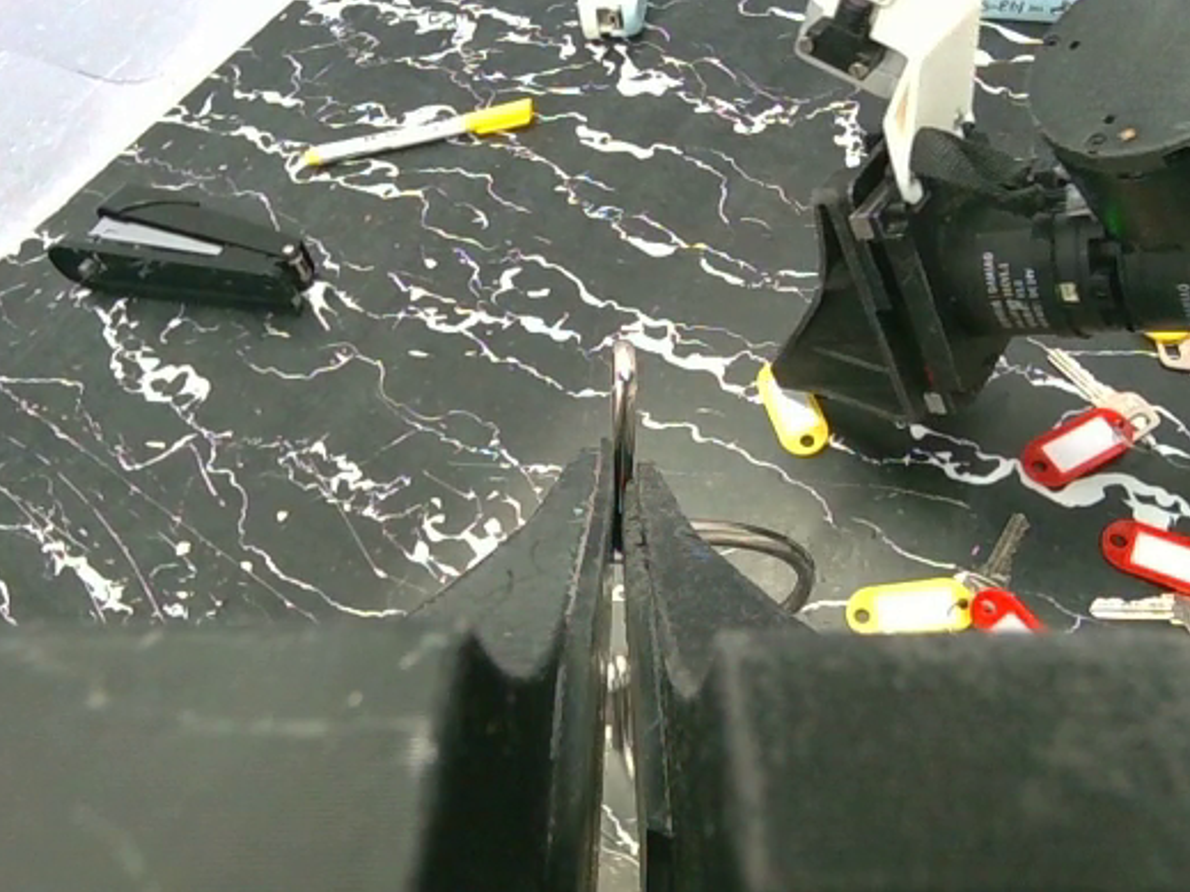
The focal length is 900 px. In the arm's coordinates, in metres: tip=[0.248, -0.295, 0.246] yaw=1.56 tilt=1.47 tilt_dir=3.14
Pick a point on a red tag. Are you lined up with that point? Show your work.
Red tag: at (1186, 565)
Where the gripper would land, going straight down: (694, 750)
Gap right in the picture ≈ 0.191 m
Gap up in the picture ≈ 0.059 m
Picture right, in the arm's axes = (cos(yaw), sin(yaw)) = (cos(1.56), sin(1.56)) = (0.011, 1.000)
Picture up, in the arm's axes = (-sin(yaw), cos(yaw)) = (-1.000, 0.011)
Move = gap right × picture right + gap up × picture up = 0.191 × (0.011, 1.000) + 0.059 × (-1.000, 0.011) = (-0.057, 0.192) m
Target = tip + move = (0.248, -0.295) + (-0.057, 0.192) = (0.191, -0.103) m
Distance to move = √((-0.057)² + 0.192²) = 0.200 m
Lined up (within 0.02 m)? 0.200 ≥ 0.02, so no
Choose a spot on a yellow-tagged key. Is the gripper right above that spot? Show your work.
Yellow-tagged key: at (938, 604)
Where the gripper would land, going straight down: (694, 750)
Gap right in the picture ≈ 0.097 m
Gap up in the picture ≈ 0.049 m
Picture right, in the arm's axes = (cos(yaw), sin(yaw)) = (cos(1.56), sin(1.56)) = (0.011, 1.000)
Picture up, in the arm's axes = (-sin(yaw), cos(yaw)) = (-1.000, 0.011)
Move = gap right × picture right + gap up × picture up = 0.097 × (0.011, 1.000) + 0.049 × (-1.000, 0.011) = (-0.048, 0.098) m
Target = tip + move = (0.248, -0.295) + (-0.048, 0.098) = (0.200, -0.197) m
Distance to move = √((-0.048)² + 0.098²) = 0.109 m
Lined up (within 0.02 m)? 0.109 ≥ 0.02, so no
